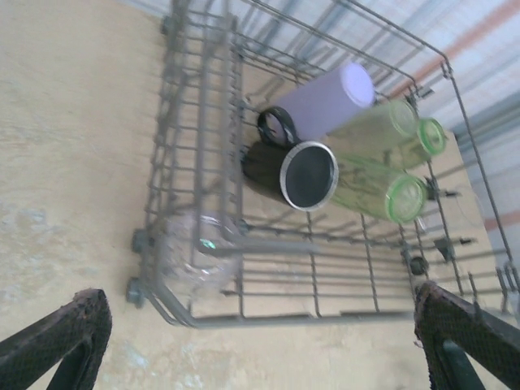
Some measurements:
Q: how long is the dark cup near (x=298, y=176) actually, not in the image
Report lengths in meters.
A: I'd guess 0.120 meters.
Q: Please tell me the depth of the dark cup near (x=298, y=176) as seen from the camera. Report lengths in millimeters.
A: Somewhere near 355 millimeters.
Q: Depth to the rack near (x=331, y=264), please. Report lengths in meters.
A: The camera is 0.486 meters from the rack near (x=331, y=264).
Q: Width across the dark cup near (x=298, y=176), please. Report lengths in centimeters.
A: 6.2 centimeters wide.
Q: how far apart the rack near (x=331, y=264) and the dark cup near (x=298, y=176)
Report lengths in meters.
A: It comes to 0.195 meters.
